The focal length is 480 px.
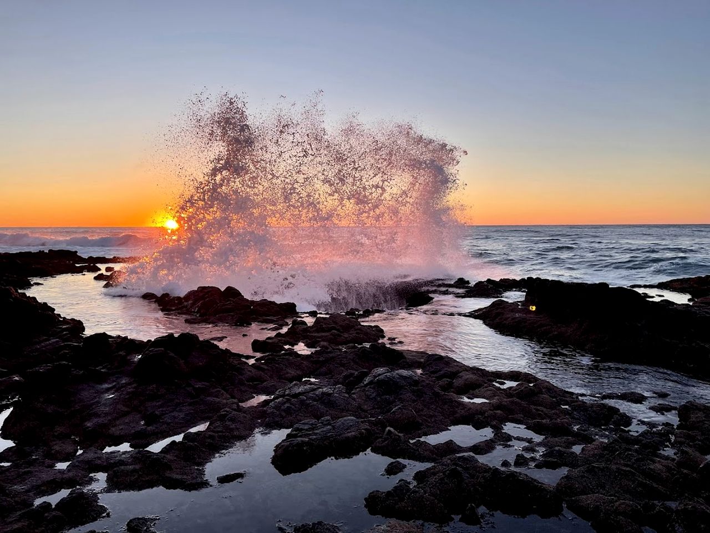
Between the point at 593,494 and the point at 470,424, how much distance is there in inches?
84.8

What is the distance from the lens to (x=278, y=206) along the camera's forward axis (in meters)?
22.7

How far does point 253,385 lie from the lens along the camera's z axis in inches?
327

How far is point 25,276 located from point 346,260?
2005 centimetres

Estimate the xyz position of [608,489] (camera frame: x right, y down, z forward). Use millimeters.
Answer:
(2585, 2274, 4855)

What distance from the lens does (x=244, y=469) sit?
17.9 feet

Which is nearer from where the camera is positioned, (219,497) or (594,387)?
(219,497)

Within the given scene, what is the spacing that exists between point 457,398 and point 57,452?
555 cm

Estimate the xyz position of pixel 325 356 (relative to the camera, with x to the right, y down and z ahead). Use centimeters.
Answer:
(-60, 183, 966)

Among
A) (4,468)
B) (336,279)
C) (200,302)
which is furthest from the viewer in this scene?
(336,279)

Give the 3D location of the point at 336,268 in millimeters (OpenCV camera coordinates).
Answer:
(-893, 120, 22922)

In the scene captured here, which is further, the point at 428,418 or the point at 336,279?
the point at 336,279

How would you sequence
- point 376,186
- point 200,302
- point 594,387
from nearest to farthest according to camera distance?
1. point 594,387
2. point 200,302
3. point 376,186

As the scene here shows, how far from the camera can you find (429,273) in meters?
28.8

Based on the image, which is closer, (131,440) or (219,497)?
(219,497)

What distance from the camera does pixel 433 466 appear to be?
17.3 ft

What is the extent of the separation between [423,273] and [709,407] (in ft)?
70.1

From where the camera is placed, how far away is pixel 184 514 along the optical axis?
179 inches

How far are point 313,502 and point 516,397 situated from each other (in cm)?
407

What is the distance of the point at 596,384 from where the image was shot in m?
8.88

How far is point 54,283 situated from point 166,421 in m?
23.7

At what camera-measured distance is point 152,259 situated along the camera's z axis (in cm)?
2231

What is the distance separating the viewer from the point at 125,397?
23.7 feet
